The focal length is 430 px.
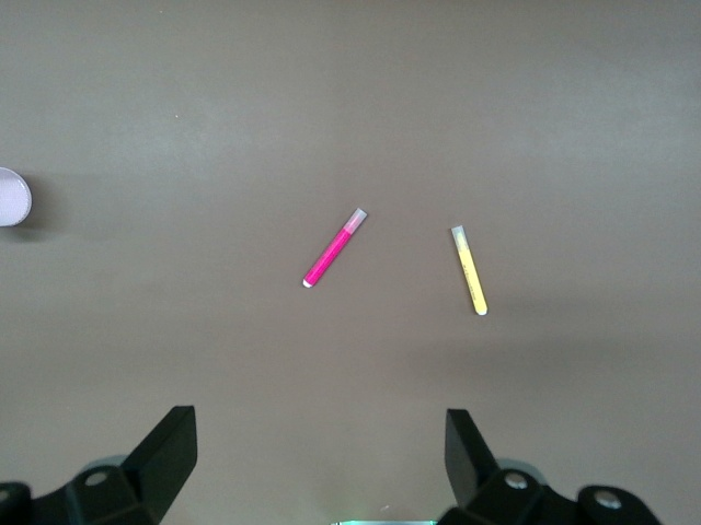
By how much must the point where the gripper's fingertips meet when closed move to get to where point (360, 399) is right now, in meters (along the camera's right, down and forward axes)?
(0.022, 0.144, 0.473)

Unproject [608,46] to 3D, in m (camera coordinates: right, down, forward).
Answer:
(0.335, -0.287, 0.551)

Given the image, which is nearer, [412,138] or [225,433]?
[412,138]

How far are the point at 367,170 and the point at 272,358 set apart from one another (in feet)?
1.004

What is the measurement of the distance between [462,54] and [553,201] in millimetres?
235

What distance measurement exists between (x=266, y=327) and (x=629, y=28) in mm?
634

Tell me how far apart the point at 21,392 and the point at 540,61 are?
35.03 inches

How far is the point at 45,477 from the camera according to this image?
26.17 inches

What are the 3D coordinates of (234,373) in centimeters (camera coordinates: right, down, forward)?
(-17.7, 16.4, 63.2)

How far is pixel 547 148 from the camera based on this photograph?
574 mm

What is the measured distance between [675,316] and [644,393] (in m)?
0.123

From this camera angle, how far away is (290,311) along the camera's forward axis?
61.5cm

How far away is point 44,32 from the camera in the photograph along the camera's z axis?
55.8cm

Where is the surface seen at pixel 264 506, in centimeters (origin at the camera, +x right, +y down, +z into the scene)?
(-14.1, 38.6, 66.8)

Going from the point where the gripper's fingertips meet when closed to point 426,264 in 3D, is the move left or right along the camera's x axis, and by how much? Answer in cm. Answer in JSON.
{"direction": "right", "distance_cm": 11.5}

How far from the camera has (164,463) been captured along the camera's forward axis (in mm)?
124

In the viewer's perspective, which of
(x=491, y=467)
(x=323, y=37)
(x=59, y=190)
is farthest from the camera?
(x=59, y=190)

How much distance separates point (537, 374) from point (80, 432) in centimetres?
70.3

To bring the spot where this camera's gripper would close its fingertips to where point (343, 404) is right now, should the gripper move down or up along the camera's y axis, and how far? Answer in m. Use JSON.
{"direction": "down", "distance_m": 0.152}

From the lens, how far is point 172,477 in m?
0.130

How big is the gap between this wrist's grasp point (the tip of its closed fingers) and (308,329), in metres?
0.461

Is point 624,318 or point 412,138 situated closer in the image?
point 412,138

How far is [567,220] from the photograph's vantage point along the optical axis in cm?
58.9

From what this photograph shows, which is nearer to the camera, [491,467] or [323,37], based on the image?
[491,467]

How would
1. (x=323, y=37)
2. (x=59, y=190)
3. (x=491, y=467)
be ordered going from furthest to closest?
1. (x=59, y=190)
2. (x=323, y=37)
3. (x=491, y=467)

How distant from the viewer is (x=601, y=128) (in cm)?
56.9

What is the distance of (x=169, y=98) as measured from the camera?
569 millimetres
